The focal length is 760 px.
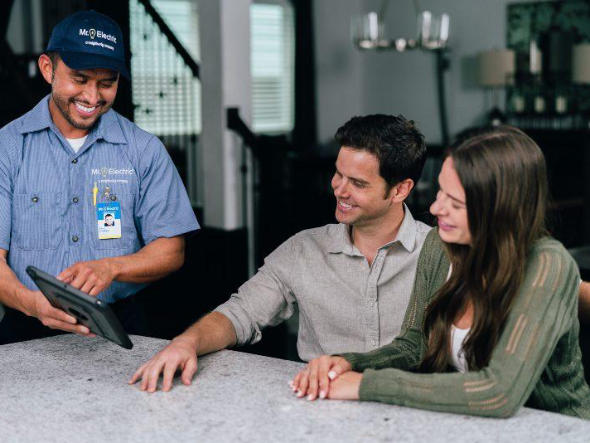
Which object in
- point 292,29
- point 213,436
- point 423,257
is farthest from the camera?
point 292,29

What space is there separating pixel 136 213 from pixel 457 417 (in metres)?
1.30

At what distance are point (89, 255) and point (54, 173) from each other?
270 millimetres

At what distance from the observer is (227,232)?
537 cm

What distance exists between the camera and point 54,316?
187 centimetres

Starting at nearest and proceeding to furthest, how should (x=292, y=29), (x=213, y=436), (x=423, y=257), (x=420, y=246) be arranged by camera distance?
(x=213, y=436), (x=423, y=257), (x=420, y=246), (x=292, y=29)

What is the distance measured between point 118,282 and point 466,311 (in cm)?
109

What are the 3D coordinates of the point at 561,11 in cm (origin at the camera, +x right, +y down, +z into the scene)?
(250, -197, 723)

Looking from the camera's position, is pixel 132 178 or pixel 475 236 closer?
pixel 475 236

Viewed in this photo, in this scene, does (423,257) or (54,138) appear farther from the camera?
(54,138)

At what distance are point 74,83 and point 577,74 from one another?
5.23m

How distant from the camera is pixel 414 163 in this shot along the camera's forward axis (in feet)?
7.47

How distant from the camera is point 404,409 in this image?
1.56 m

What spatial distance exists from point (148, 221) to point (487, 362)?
1.23 metres

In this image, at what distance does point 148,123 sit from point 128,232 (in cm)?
446

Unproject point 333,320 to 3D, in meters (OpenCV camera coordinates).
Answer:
(0.11, 0.29, 2.26)

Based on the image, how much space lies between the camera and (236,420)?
1519 mm

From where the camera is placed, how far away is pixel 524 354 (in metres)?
1.51

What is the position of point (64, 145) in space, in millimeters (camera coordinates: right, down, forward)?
(-711, -234, 2343)

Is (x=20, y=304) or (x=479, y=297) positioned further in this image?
(x=20, y=304)

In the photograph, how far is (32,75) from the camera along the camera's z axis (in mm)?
6505

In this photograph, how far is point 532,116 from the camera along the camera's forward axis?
24.5 ft

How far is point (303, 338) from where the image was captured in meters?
2.34
